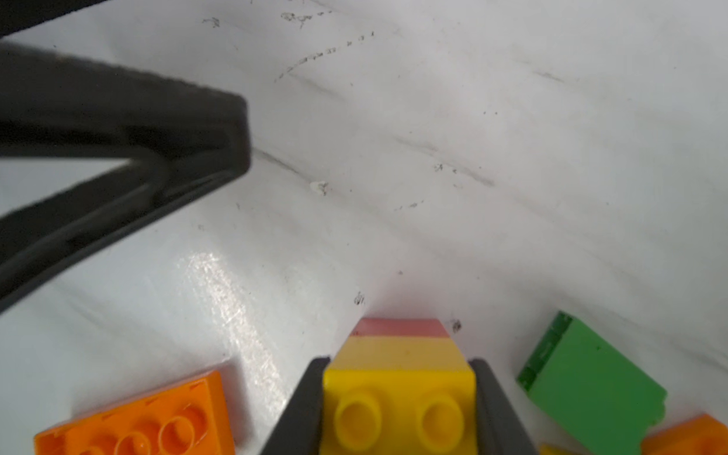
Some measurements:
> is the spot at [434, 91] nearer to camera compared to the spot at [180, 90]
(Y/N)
N
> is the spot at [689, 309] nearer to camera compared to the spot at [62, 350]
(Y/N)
Y
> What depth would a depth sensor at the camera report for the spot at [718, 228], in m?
Roughly 0.148 m.
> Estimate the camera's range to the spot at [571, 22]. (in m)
It's 0.155 m away.
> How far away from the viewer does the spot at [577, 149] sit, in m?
Roughly 0.154 m.
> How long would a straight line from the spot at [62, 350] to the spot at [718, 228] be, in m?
Roughly 0.265 m.
